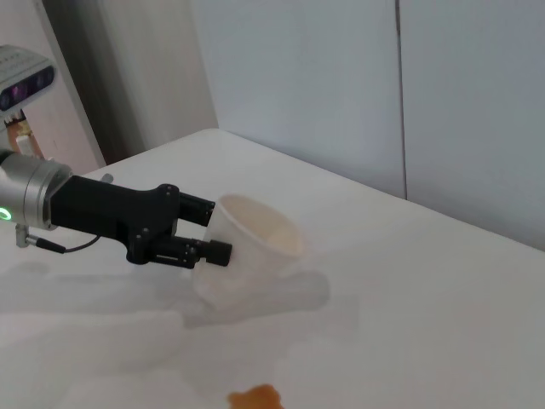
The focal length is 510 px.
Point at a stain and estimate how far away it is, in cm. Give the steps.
Pixel: (264, 396)
Endpoints: (228, 396), (279, 396)
Span in the image = 279 - 228 = 51 px
Physical span ~ 3.8 cm
Distance = focal length * physical span / span in the image = 510 * 3.8 / 51 = 38.0 cm
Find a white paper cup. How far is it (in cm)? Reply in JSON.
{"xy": [269, 253], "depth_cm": 40.2}
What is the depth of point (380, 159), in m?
0.616
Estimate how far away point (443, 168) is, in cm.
54.4
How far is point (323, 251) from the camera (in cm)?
53.3
